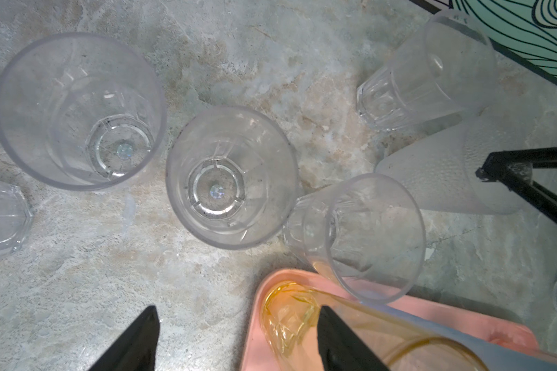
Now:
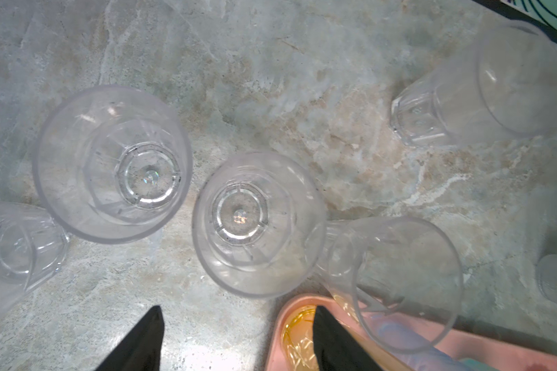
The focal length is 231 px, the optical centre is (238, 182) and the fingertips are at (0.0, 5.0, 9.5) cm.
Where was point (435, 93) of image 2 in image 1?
[393, 75]
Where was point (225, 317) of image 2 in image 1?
[203, 296]
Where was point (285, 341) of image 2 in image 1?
[265, 317]
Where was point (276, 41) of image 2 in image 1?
[250, 28]
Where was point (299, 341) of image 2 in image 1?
[279, 311]
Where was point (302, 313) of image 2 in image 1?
[280, 287]
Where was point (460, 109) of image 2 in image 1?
[415, 89]
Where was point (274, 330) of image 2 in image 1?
[252, 308]
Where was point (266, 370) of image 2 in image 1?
[245, 350]
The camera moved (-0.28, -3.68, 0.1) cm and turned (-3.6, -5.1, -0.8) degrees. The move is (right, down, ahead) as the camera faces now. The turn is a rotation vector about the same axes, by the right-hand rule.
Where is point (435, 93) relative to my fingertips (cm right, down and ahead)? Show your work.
In image 1: (393, 75)
Lens distortion: small
Without the rotation = (393, 75) rotated by (3.6, 5.1, 0.8) degrees = (433, 51)
Shift in y = 51 − 93 = -42 px
Pixels from centre = 51 − 182 = -131 px
Depth = (focal length × move down − pixels from centre × move ahead) ÷ shift = (231 × (-3.68) − (-131) × 0.1) ÷ (-42) = (-850.08 − (-13.1)) ÷ (-42) = -836.98 ÷ (-42) = 19.9 cm
Right of the camera ≈ 17.1 cm
Down from the camera ≈ -7.2 cm
Offset = (right, down, depth) − fingertips = (17.1, -7.2, 19.9) − (0.0, 5.0, 9.5) = (17.1, -12.2, 10.4) cm
Would closing now pinch that exact spot? no
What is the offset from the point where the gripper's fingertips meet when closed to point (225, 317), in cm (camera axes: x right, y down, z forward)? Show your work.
In image 1: (203, 296)
Lens distortion: small
Without the rotation = (203, 296) rotated by (3.6, 5.1, 0.8) degrees = (223, 277)
Shift in y = 277 − 317 = -40 px
Pixels from centre = 277 − 182 = 95 px
Depth = (focal length × move down − pixels from centre × move ahead) ÷ shift = (231 × (-3.68) − 95 × 0.1) ÷ (-40) = (-850.08 − 9.5) ÷ (-40) = -859.58 ÷ (-40) = 21.5 cm
Right of the camera ≈ -1.2 cm
Down from the camera ≈ 11.8 cm
Offset = (right, down, depth) − fingertips = (-1.2, 11.8, 21.5) − (0.0, 5.0, 9.5) = (-1.2, 6.8, 12.0) cm
Would closing now pinch that exact spot? no
